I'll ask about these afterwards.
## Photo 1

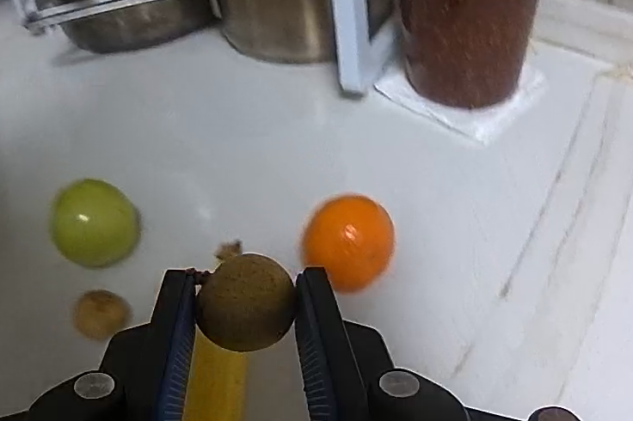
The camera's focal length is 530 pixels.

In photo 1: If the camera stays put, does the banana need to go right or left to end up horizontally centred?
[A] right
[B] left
A
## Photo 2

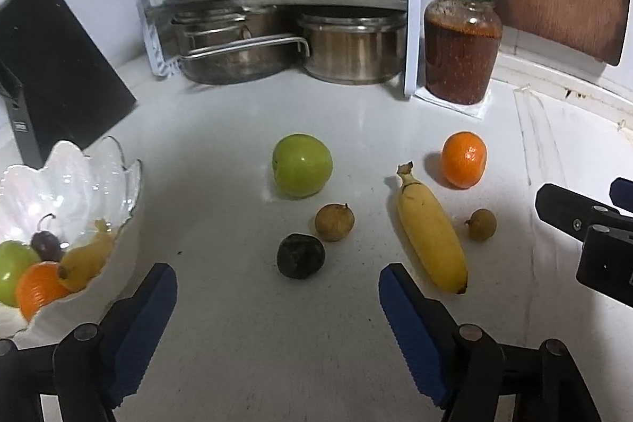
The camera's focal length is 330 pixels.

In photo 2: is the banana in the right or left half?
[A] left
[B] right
B
